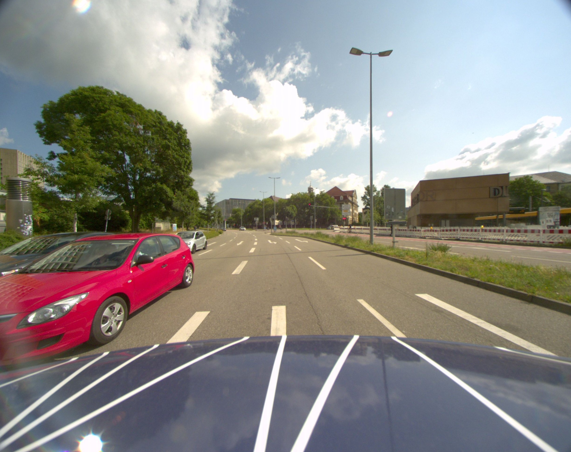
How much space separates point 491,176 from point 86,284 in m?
37.4

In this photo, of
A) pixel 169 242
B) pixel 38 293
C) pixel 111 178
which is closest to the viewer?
pixel 38 293

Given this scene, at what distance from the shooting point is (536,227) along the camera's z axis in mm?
14890

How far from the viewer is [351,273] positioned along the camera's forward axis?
721cm

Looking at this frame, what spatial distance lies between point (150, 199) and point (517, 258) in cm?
3349

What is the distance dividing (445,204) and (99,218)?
5051 cm

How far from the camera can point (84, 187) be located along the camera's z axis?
845 cm

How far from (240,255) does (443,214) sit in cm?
2995

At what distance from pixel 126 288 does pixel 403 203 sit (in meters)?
11.7

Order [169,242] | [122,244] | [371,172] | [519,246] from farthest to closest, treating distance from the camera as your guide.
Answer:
[519,246], [371,172], [169,242], [122,244]

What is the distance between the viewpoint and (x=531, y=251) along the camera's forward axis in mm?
11734

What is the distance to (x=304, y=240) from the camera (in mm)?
23214

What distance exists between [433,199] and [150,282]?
112ft

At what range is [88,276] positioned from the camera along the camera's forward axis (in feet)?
12.9

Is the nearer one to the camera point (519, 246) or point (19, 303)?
point (19, 303)

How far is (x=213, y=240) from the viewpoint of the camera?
27.6m

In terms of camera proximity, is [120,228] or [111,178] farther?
[120,228]

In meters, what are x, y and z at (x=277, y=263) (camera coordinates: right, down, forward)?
(-0.34, 1.68, 9.49)

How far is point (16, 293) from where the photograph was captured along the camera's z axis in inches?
106

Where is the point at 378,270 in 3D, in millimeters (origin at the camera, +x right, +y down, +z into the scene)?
(3207, 1542, 7311)

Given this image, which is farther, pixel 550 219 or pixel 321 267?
pixel 550 219

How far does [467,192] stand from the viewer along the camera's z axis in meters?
27.5

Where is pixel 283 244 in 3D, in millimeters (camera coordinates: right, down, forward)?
(-168, 1694, 19773)
